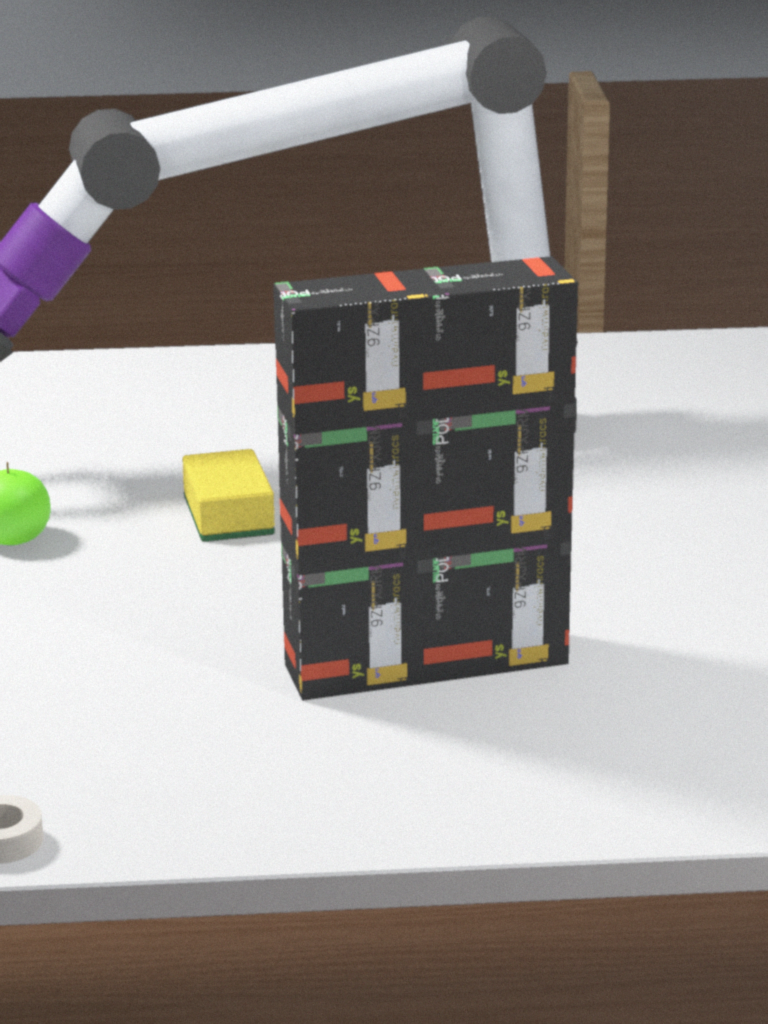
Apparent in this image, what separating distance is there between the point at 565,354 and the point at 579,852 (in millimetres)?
358

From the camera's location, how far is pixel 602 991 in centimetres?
293.8

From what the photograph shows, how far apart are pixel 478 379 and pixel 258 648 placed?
0.294 m

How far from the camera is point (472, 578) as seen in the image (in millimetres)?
1863

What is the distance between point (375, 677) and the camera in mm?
1876

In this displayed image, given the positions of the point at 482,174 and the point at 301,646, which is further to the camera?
the point at 482,174

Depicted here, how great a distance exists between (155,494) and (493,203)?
384mm

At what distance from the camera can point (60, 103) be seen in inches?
247.76

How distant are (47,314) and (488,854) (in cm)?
341.0

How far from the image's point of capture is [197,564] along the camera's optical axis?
2.076 meters

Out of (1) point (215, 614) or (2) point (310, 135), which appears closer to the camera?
(1) point (215, 614)

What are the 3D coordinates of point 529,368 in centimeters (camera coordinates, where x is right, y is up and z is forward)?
(10.3, 10.1, 180.5)

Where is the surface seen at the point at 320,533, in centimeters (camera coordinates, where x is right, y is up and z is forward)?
(-4.5, -1.5, 181.6)

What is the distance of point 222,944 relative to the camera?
3.030m

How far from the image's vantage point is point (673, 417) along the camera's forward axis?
234.4 cm

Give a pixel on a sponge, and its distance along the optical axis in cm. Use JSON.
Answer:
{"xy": [228, 495], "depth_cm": 210.3}

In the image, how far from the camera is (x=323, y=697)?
187.2 cm
